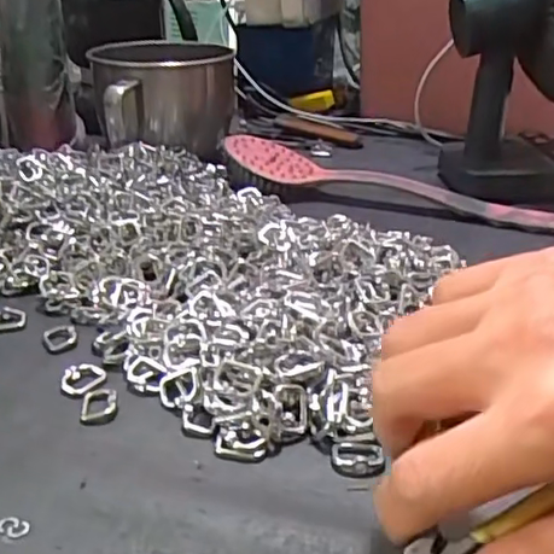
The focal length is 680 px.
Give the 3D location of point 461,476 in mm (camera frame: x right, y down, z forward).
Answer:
(49, 53, 183)

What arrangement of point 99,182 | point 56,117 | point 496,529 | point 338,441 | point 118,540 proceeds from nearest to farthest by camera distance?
point 496,529 < point 118,540 < point 338,441 < point 99,182 < point 56,117

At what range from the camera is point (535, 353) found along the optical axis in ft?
0.604

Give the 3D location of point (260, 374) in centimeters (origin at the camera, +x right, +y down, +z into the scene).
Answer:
(-0.8, 4.4, 30.7)

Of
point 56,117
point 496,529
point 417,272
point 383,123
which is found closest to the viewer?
point 496,529

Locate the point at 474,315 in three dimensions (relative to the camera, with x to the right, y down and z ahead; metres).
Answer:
(0.059, 0.012, 0.209)

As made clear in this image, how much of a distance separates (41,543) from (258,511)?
8.0cm

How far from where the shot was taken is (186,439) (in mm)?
297

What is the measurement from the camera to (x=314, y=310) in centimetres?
34.6

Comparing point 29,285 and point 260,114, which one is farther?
point 260,114

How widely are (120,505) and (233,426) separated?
60 millimetres

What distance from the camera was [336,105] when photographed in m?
0.802

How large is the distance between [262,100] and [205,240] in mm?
401

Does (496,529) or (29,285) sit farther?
(29,285)

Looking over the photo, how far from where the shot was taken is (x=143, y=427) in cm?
30.5

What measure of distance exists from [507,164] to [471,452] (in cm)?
42.5

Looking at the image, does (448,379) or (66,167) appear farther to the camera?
(66,167)

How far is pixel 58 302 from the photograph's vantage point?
0.400 metres

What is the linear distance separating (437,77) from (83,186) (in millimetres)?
331

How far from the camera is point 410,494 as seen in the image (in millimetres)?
190

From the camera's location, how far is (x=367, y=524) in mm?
253

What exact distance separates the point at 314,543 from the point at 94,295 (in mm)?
223

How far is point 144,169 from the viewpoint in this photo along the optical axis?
54.4cm
